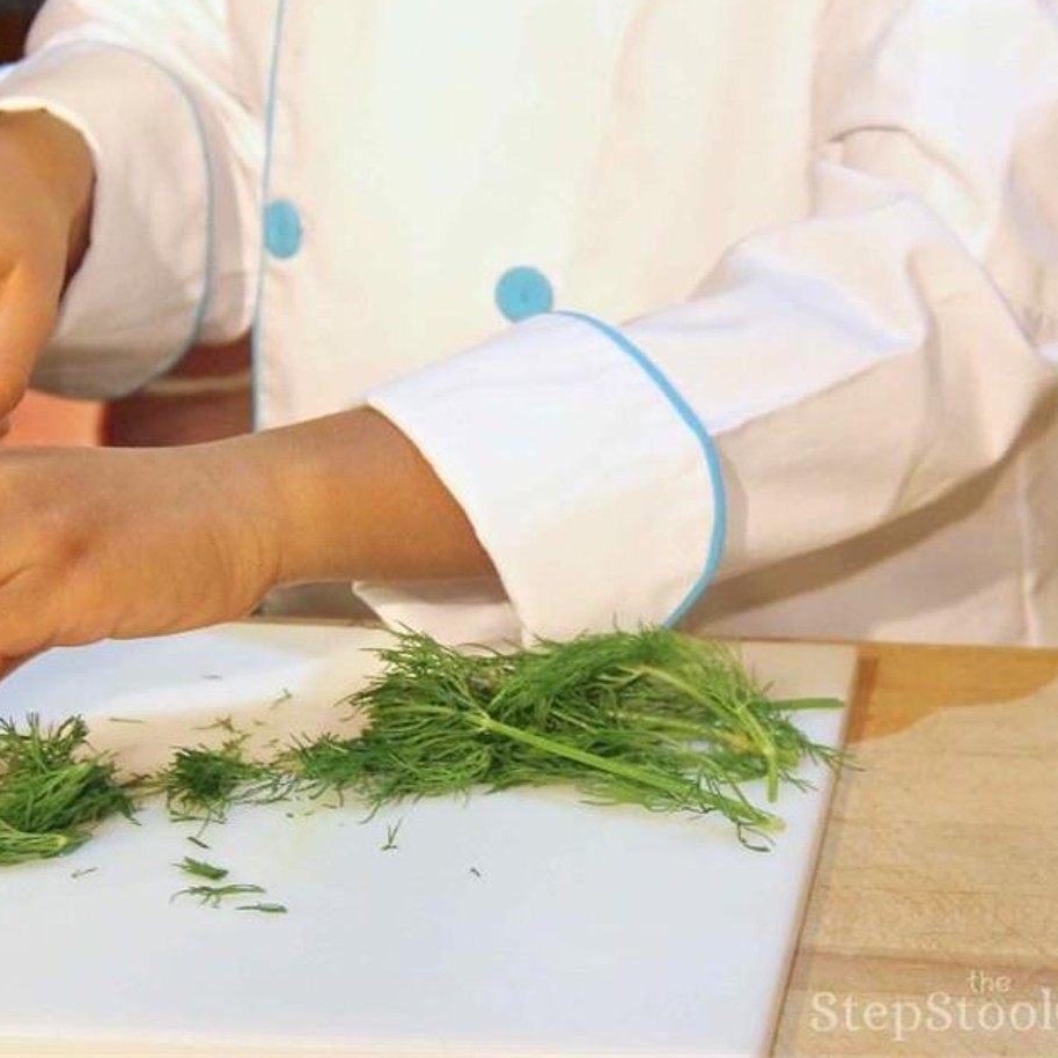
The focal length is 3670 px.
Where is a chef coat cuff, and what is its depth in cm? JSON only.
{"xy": [129, 212], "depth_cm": 112.8}
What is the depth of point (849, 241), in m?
0.98
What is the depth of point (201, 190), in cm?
116.9
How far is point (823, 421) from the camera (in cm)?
96.9
